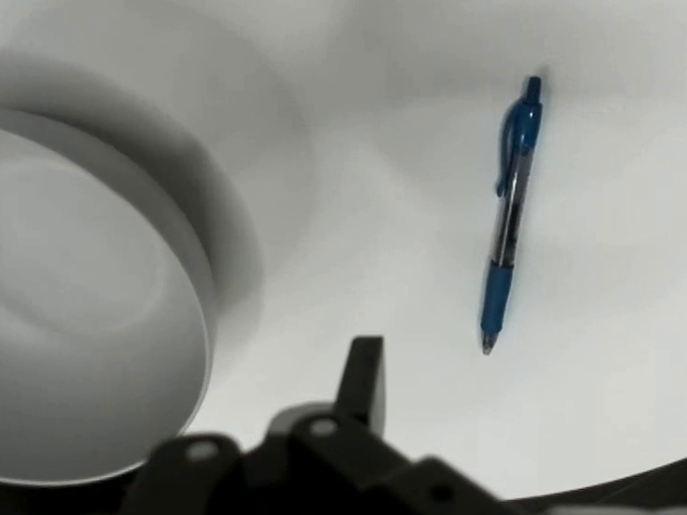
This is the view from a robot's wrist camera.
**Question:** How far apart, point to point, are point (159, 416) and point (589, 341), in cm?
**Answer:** 21.4 cm.

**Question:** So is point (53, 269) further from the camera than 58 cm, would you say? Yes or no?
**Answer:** No.

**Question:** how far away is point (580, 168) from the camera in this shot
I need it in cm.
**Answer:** 29.9 cm.

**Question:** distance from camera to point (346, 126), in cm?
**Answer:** 30.1 cm.

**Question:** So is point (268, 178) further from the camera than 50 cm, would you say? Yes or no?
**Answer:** No.

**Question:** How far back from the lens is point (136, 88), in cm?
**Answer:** 30.4 cm.

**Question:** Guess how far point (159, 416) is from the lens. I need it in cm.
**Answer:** 32.1 cm.

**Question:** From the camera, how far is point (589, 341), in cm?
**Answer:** 34.3 cm.

